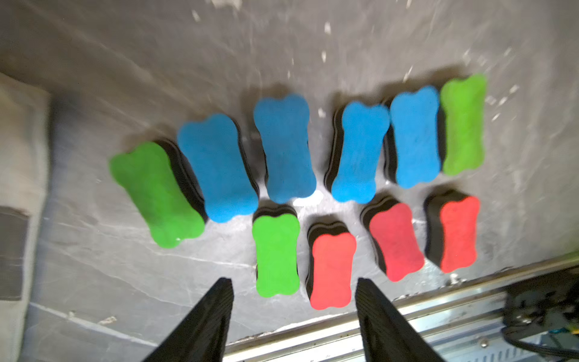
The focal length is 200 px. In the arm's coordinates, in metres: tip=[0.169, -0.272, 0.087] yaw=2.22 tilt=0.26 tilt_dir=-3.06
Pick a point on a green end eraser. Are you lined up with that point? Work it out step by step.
Green end eraser: pixel (276, 224)
Where the gripper would land: (279, 221)
Gap right in the image: about -0.003 m
Gap up in the image: about -0.002 m
Image right, in the arm's axes = (cos(yaw), sin(yaw)) = (cos(2.22), sin(2.22)) = (-0.605, 0.797)
Image up, in the arm's axes = (-sin(yaw), cos(yaw)) = (-0.797, -0.605)
Move = gap right * image right + gap up * image up = -0.003 * (-0.605, 0.797) + (-0.002) * (-0.797, -0.605) = (0.003, -0.001) m
Goal = tip + move = (0.169, -0.272) + (0.003, -0.001) = (0.172, -0.273) m
Length of the move = sqrt(0.003^2 + (-0.001)^2) = 0.003 m
Lined up (within 0.02 m)? 0.003 < 0.02, so yes
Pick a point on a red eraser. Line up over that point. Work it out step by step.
Red eraser: pixel (387, 217)
Where the gripper would land: (279, 221)
Gap right in the image: about 0.093 m
Gap up in the image: about -0.004 m
Image right, in the arm's axes = (cos(yaw), sin(yaw)) = (cos(2.22), sin(2.22)) = (-0.605, 0.797)
Image up, in the arm's axes = (-sin(yaw), cos(yaw)) = (-0.797, -0.605)
Move = gap right * image right + gap up * image up = 0.093 * (-0.605, 0.797) + (-0.004) * (-0.797, -0.605) = (-0.053, 0.077) m
Goal = tip + move = (0.169, -0.272) + (-0.053, 0.077) = (0.116, -0.195) m
Length of the move = sqrt((-0.053)^2 + 0.077^2) = 0.093 m
Lined up already (within 0.02 m)? 0.093 >= 0.02, so no
